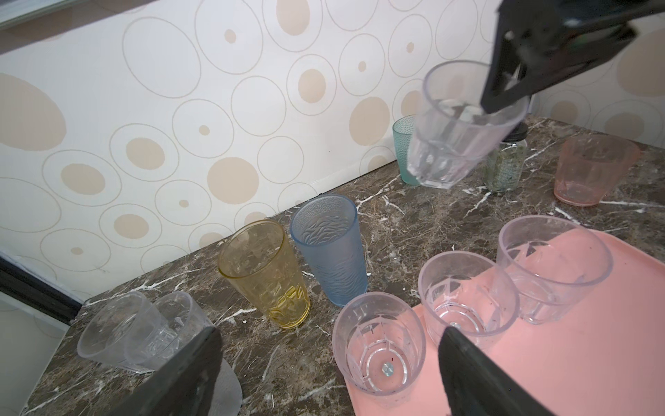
Judging from the image, how far is the surface at (366,163) from the surface at (560,33)? Tell me briefly. Answer: A string stretched from the surface at (366,163) to the surface at (560,33) would measure 47.9 centimetres.
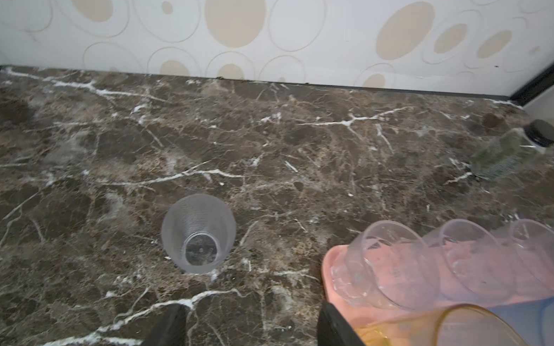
Judging from the image, how far is the surface at (296,248) from the surface at (163,215)? Tell me briefly. Answer: A string stretched from the surface at (296,248) to the surface at (163,215) would measure 18.7 centimetres.
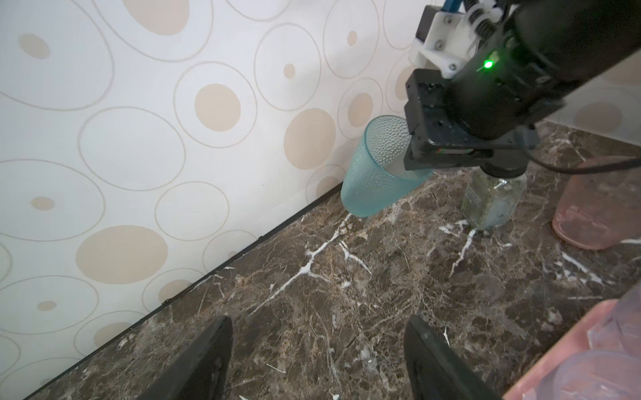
Judging from the image, how far is the surface at (99,20) from the surface at (124,169)? Tell me briefly. Answer: A string stretched from the surface at (99,20) to the surface at (124,169) would measure 14.7 centimetres.
